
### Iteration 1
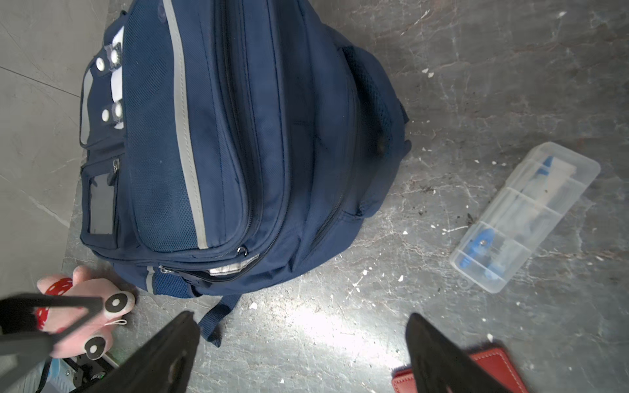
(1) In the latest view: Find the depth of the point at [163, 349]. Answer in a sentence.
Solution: That's 0.07 m.

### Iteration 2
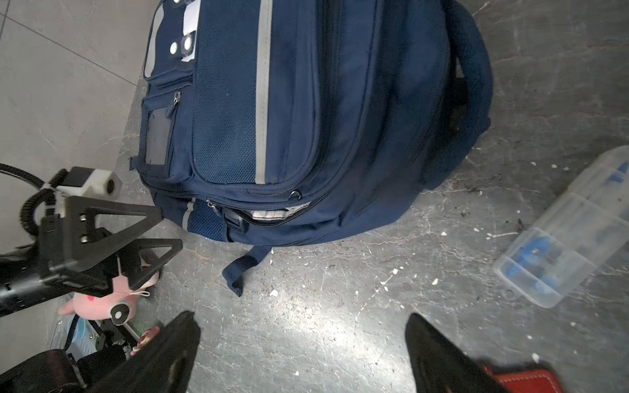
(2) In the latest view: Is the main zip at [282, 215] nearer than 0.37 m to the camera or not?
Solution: yes
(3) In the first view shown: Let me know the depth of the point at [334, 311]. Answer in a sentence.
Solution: It's roughly 0.26 m from the lens.
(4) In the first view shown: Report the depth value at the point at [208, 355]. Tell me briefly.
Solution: Somewhere near 0.32 m.
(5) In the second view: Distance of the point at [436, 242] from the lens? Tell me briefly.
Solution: Estimated at 0.22 m.
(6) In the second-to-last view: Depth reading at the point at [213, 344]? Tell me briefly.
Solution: Approximately 0.32 m.
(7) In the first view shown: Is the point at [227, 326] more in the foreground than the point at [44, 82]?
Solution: yes
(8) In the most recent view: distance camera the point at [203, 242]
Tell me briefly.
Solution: Around 0.36 m.
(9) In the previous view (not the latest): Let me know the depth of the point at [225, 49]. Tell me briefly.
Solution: Close to 0.15 m.
